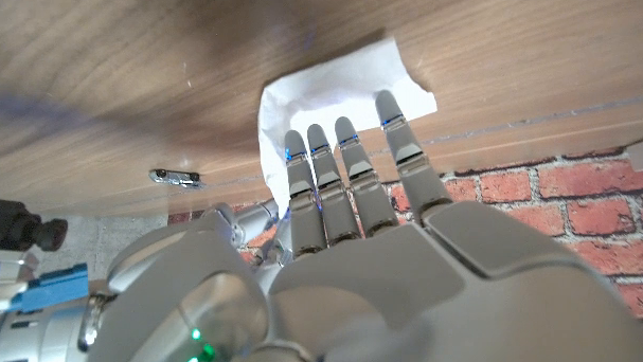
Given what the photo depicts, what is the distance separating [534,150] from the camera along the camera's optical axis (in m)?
0.428

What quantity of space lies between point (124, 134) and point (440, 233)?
27.3 cm

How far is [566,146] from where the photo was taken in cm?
41.9

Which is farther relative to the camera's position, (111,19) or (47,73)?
(47,73)

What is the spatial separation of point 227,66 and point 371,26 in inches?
3.43

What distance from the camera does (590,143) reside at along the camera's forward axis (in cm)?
41.2

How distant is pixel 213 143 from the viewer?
257 millimetres

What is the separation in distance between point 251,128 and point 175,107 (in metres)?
0.068

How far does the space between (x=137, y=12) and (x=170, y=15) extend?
0.044 feet

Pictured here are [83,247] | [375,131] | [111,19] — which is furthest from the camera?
[83,247]

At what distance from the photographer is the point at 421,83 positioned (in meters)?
0.186

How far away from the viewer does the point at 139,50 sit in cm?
12.6

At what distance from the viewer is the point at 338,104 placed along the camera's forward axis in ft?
0.523

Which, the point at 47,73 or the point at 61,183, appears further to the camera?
the point at 61,183

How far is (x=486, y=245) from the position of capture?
6.3 cm

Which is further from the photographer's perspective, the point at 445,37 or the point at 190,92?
the point at 190,92

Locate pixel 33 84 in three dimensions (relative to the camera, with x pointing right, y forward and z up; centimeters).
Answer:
(-17.9, 14.1, 5.5)

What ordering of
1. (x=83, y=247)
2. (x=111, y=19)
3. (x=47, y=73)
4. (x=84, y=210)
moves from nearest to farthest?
(x=111, y=19) < (x=47, y=73) < (x=84, y=210) < (x=83, y=247)

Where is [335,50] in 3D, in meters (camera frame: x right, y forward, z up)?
(0.008, 0.142, 0.071)

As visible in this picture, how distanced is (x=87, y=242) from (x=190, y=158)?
74.4 cm

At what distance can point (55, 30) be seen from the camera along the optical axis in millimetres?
109

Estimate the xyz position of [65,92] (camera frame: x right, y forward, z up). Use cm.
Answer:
(-17.1, 15.2, 5.4)

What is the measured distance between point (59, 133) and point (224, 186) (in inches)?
11.05
